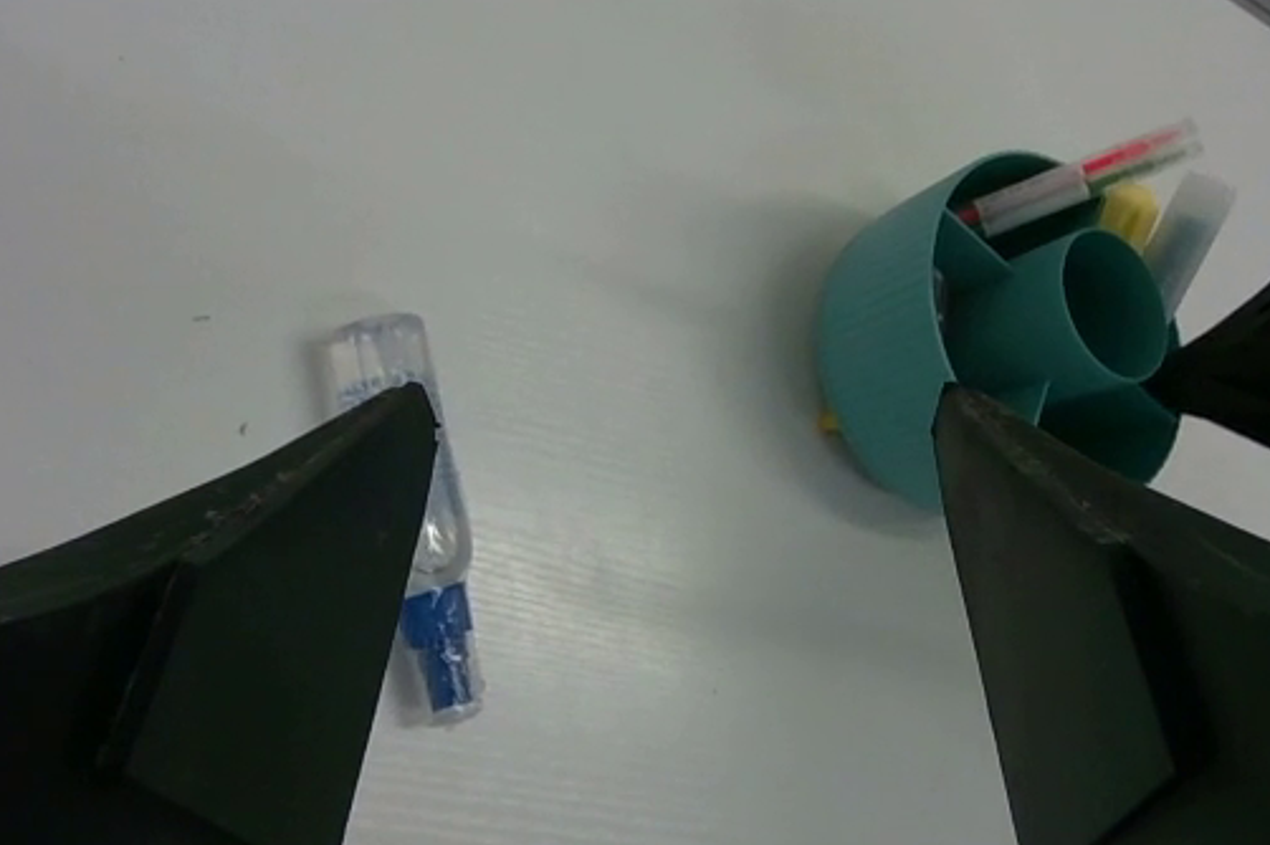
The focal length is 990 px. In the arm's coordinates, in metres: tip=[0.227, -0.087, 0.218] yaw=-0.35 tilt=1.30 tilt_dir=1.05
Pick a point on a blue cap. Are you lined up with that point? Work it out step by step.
Blue cap: at (438, 626)
Spot straight below the gripper: (353, 557)
Error right in the image ≈ 0.025 m
Error up in the image ≈ -0.022 m
Image right, in the arm's axes = (cos(yaw), sin(yaw)) = (cos(-0.35), sin(-0.35)) = (0.939, -0.343)
Image up, in the arm's axes = (-sin(yaw), cos(yaw)) = (0.343, 0.939)
Move = error right × image right + error up × image up = 0.025 × (0.939, -0.343) + (-0.022) × (0.343, 0.939) = (0.016, -0.029) m
Goal = tip + move = (0.227, -0.087) + (0.016, -0.029) = (0.243, -0.116) m
Length of the move = √(0.016² + (-0.029)²) = 0.033 m
Lined up (within 0.02 m)? 0.033 ≥ 0.02, so no
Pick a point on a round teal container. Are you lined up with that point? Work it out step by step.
Round teal container: at (886, 360)
Spot straight below the gripper: (353, 557)
Error right in the image ≈ 0.175 m
Error up in the image ≈ 0.077 m
Image right, in the arm's axes = (cos(yaw), sin(yaw)) = (cos(-0.35), sin(-0.35)) = (0.939, -0.343)
Image up, in the arm's axes = (-sin(yaw), cos(yaw)) = (0.343, 0.939)
Move = error right × image right + error up × image up = 0.175 × (0.939, -0.343) + 0.077 × (0.343, 0.939) = (0.191, 0.012) m
Goal = tip + move = (0.227, -0.087) + (0.191, 0.012) = (0.418, -0.075) m
Length of the move = √(0.191² + 0.012²) = 0.191 m
Lined up (within 0.02 m)? 0.191 ≥ 0.02, so no
